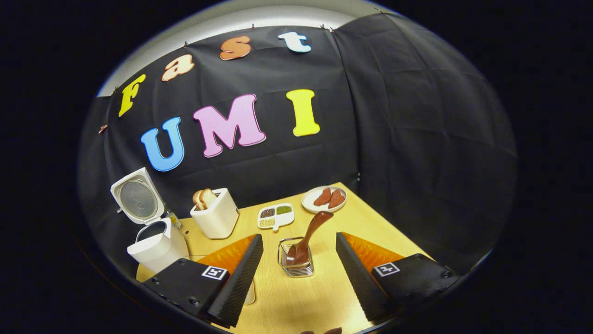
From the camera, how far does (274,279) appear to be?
0.292 meters

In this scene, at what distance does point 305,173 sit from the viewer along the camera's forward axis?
85.3 cm

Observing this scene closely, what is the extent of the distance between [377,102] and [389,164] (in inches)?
15.89

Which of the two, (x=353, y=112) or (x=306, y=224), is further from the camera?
(x=353, y=112)

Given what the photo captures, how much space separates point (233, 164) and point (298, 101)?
516mm

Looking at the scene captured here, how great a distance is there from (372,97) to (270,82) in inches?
22.65

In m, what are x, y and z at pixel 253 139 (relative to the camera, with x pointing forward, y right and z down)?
(0.731, -0.225, -0.180)

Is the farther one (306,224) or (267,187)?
(267,187)

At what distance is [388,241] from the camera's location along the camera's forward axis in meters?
0.322

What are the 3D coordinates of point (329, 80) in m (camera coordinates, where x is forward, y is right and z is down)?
(0.725, 0.195, -0.614)

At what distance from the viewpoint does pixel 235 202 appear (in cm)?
79.9

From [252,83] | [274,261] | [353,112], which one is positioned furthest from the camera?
[353,112]

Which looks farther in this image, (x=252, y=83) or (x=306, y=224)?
(x=252, y=83)

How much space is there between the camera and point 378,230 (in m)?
0.379

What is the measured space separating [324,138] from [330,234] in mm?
587

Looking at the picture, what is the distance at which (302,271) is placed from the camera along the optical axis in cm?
28.0

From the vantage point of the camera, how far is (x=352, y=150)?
89.1cm

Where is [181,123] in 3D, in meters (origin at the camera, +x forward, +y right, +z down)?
(0.596, -0.640, -0.292)

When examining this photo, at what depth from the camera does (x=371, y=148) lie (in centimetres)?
80.8

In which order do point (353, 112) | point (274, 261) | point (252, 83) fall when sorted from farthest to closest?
point (353, 112)
point (252, 83)
point (274, 261)

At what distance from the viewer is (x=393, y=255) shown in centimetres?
7.8

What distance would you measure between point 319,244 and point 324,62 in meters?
1.064

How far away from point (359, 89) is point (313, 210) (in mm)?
817
